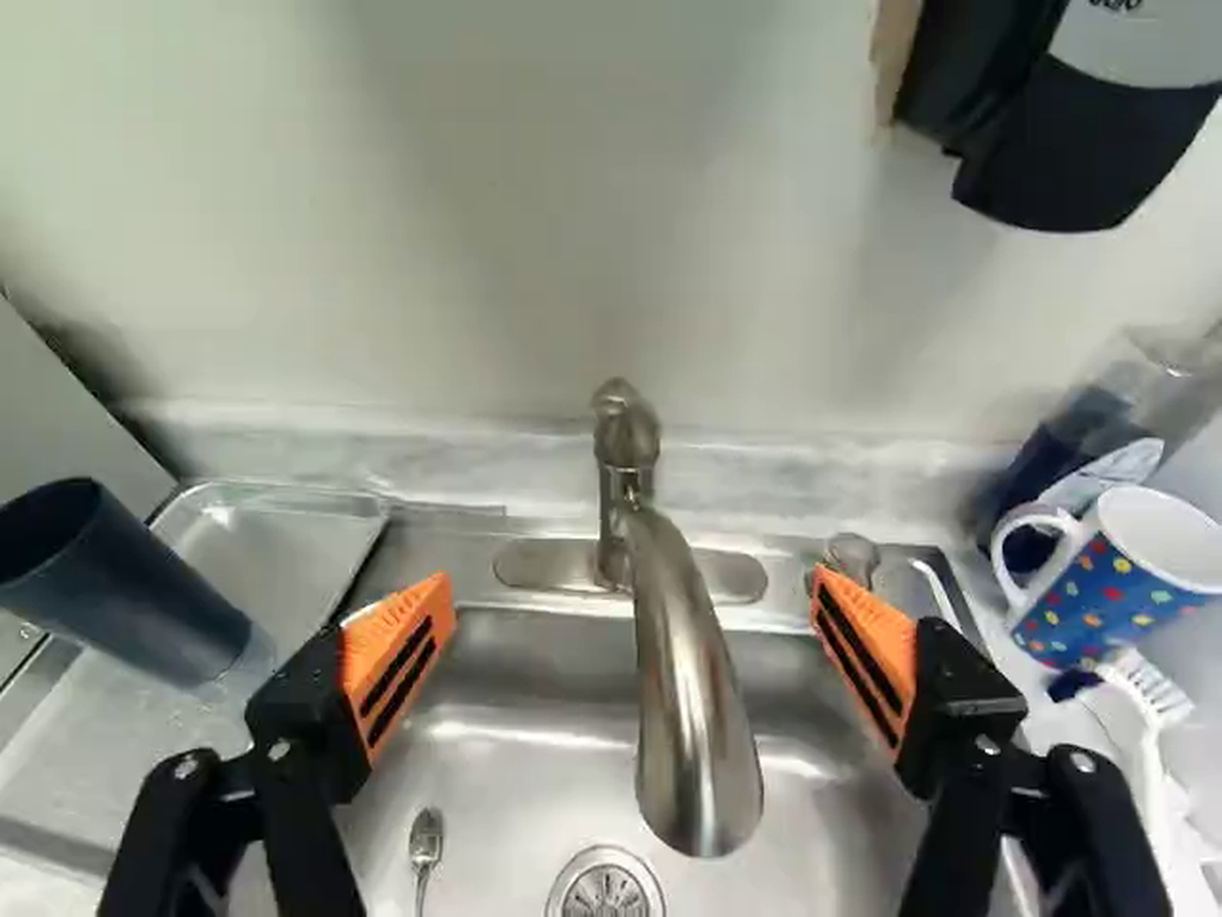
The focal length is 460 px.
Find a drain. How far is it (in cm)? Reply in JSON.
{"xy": [604, 879], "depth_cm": 45.4}
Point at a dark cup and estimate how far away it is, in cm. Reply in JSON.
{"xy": [121, 564], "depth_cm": 28.7}
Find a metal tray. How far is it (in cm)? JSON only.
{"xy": [281, 549], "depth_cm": 46.1}
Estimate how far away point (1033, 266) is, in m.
0.315
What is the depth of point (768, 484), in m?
0.452
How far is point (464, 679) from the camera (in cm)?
50.3
